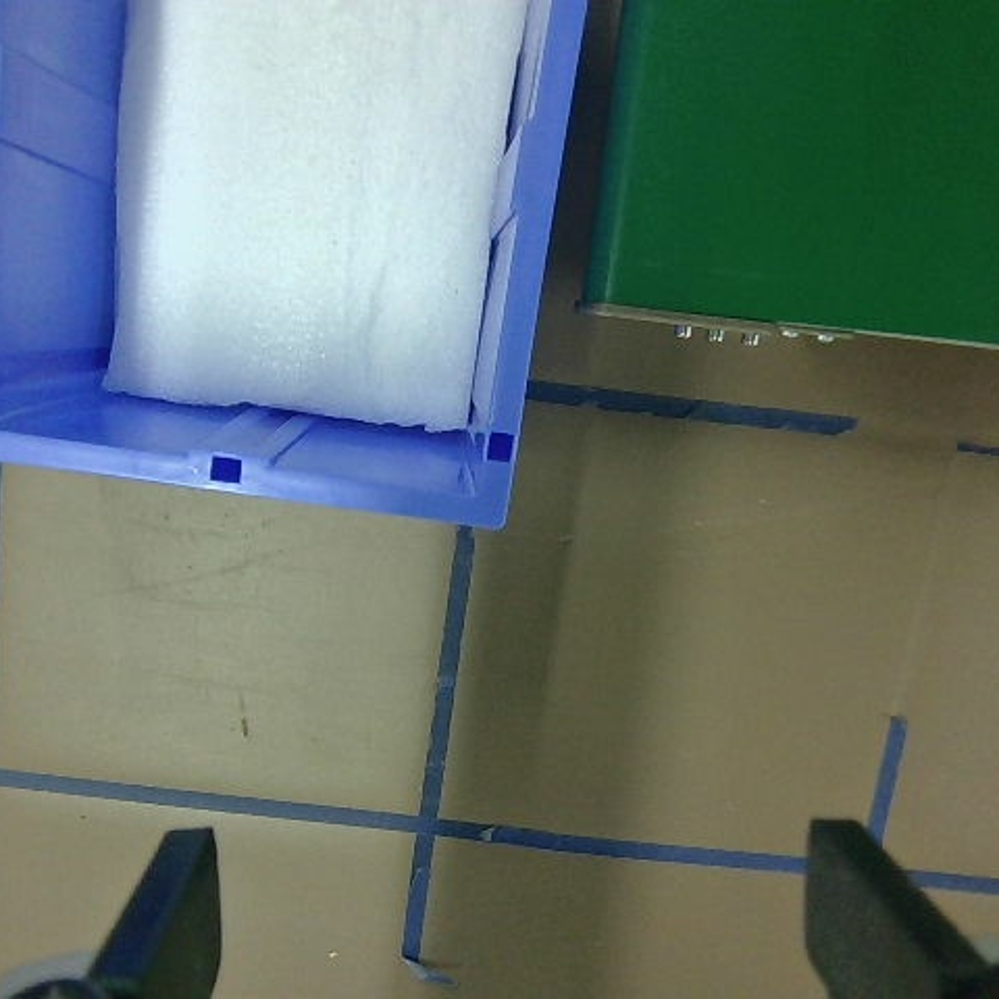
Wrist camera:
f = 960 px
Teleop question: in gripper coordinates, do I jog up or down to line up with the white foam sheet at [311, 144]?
up
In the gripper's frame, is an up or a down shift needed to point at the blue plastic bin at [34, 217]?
up
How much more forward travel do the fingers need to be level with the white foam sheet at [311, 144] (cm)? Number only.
27.8
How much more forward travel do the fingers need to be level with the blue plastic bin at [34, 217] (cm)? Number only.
21.2
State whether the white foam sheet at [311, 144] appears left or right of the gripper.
left
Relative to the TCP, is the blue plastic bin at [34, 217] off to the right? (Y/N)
N
